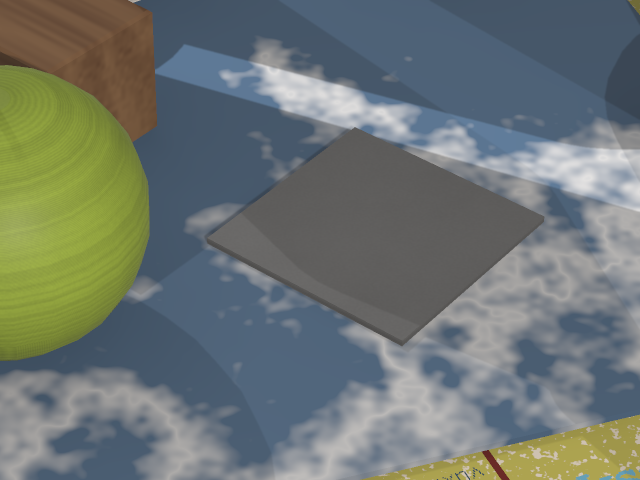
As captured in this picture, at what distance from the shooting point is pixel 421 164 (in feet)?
2.045

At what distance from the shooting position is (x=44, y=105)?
0.526 metres

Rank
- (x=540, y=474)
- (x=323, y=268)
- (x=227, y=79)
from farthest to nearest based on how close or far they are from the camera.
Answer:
(x=227, y=79), (x=323, y=268), (x=540, y=474)

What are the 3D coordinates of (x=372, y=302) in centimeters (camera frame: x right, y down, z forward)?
(1.4, 1.7, 57.4)

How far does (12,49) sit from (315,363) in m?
0.128

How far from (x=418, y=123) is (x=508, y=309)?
8.9 cm

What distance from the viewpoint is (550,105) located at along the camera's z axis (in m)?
0.651

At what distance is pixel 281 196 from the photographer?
610 mm

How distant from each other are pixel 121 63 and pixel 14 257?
11.6cm

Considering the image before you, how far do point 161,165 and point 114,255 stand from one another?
0.101 m

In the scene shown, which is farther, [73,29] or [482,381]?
[73,29]

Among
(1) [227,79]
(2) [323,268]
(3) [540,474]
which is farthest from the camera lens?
(1) [227,79]

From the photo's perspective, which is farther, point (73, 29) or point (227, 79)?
point (227, 79)

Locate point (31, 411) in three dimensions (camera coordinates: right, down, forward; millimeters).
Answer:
(-75, 45, 542)

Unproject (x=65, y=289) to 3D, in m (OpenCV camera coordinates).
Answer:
(-0.064, 0.012, 0.520)

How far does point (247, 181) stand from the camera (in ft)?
2.031

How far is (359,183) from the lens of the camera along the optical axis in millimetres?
616

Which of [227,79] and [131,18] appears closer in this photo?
[131,18]

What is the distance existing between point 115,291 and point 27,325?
2.6cm

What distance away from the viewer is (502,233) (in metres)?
0.598

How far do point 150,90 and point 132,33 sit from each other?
25 millimetres

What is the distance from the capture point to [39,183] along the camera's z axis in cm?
51.2

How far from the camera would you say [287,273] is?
22.96 inches
